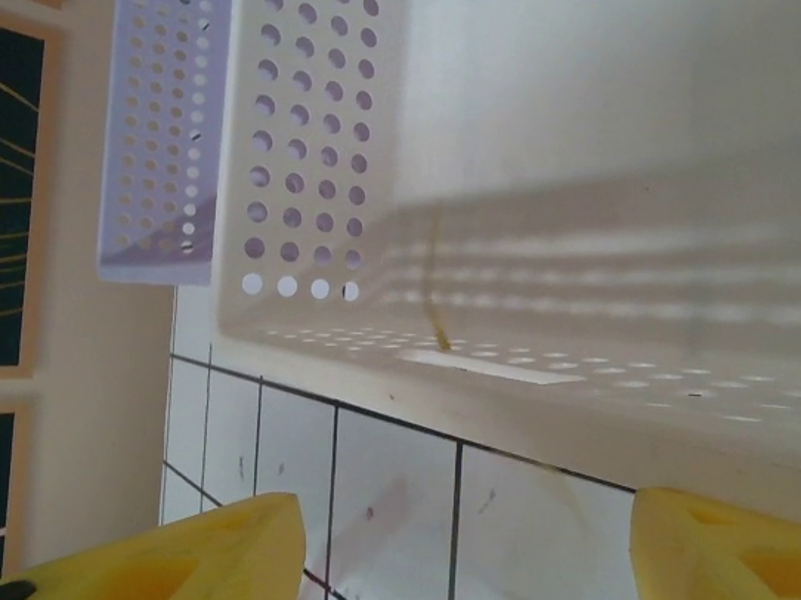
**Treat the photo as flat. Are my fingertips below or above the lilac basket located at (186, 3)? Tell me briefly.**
In the photo, the fingertips are below the lilac basket located at (186, 3).

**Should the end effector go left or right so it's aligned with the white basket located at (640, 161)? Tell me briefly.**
Should be right.

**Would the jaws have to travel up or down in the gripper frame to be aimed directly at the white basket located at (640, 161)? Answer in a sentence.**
It's up.

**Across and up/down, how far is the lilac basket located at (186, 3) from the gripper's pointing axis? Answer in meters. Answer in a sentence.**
It's 0.184 meters left and 0.080 meters up in the gripper's frame.

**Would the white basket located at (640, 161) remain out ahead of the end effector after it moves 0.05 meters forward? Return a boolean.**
true

